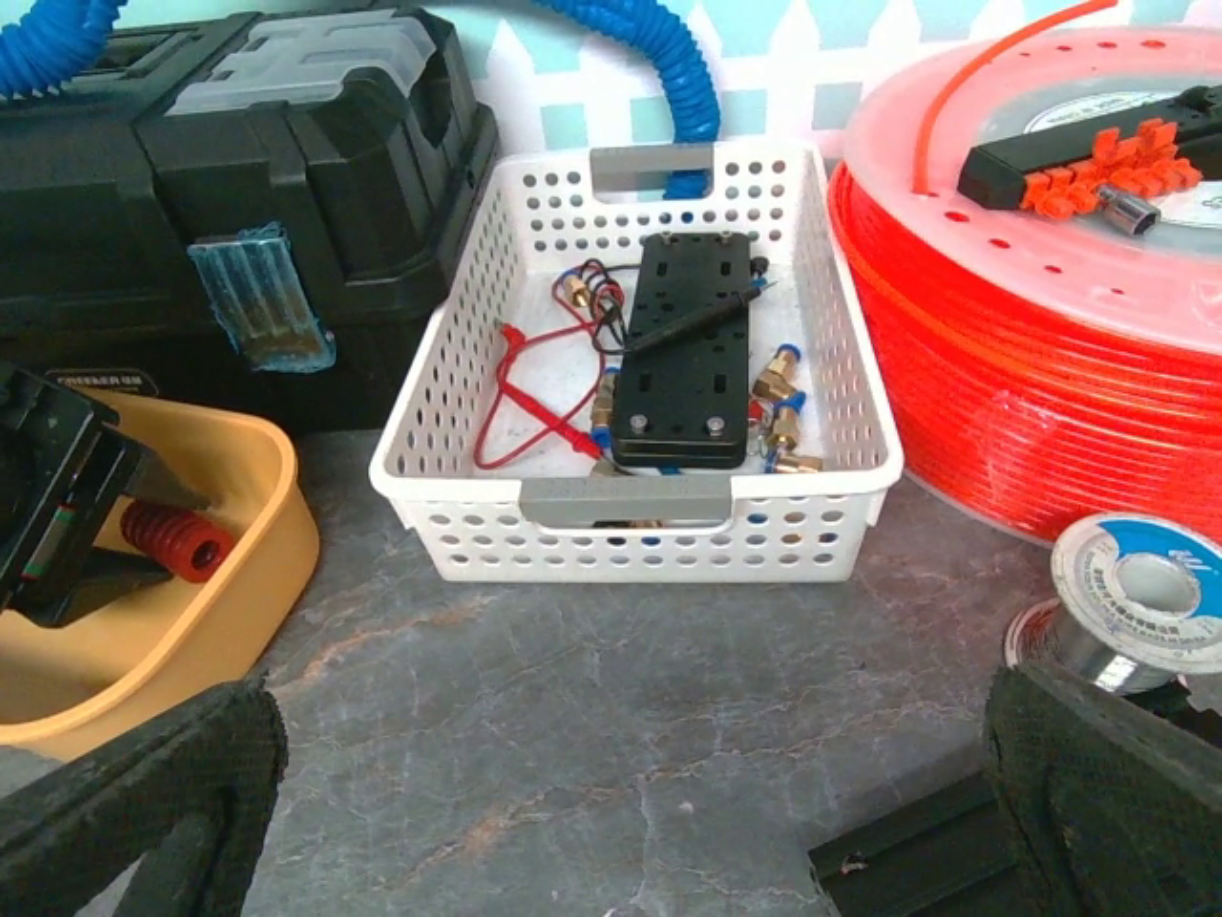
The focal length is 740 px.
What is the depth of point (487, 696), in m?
0.31
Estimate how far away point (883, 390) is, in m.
0.29
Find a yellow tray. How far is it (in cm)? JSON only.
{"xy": [214, 619], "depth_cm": 29.1}
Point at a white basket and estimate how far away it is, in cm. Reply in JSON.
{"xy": [499, 526], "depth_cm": 31.0}
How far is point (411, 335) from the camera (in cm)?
36.6
